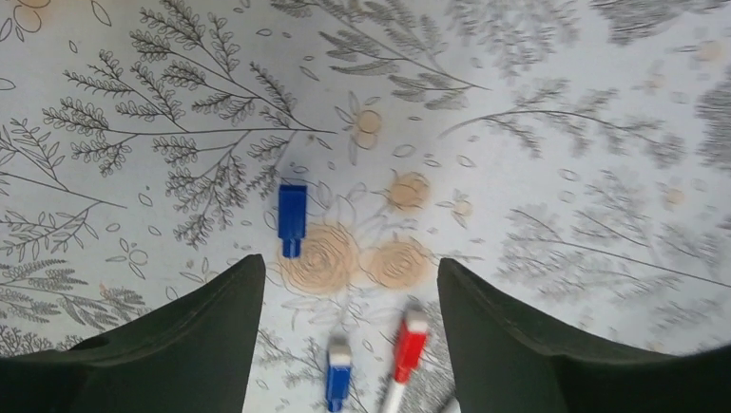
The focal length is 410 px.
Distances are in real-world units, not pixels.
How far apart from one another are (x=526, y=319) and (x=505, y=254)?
5.24 inches

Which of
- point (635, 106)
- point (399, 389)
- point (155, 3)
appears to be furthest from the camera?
point (399, 389)

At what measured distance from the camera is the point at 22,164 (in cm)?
17.1

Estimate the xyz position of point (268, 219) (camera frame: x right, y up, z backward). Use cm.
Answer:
(-4.6, -0.6, -19.3)

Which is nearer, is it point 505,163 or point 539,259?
point 505,163

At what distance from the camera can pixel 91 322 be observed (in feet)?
0.649

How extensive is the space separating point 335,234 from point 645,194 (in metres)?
0.165

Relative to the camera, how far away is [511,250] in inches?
8.50

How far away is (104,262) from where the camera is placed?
0.189 meters

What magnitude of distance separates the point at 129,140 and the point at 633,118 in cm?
23.5

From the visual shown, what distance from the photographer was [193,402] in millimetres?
82

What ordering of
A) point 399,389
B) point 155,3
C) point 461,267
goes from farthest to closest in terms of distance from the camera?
point 399,389, point 155,3, point 461,267

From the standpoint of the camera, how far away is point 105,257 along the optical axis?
188mm

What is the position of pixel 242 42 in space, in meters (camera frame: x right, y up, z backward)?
(-0.051, 0.068, -0.168)

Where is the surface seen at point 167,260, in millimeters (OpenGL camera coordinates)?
(-95, -26, -193)

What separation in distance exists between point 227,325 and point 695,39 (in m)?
0.236

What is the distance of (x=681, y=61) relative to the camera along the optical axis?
195 millimetres

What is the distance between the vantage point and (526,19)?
0.180 metres

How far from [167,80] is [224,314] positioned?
0.375ft

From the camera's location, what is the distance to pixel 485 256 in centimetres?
21.5

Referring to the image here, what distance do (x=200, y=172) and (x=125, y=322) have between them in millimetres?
89

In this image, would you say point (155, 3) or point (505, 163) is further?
point (505, 163)

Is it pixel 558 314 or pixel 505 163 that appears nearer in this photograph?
pixel 505 163
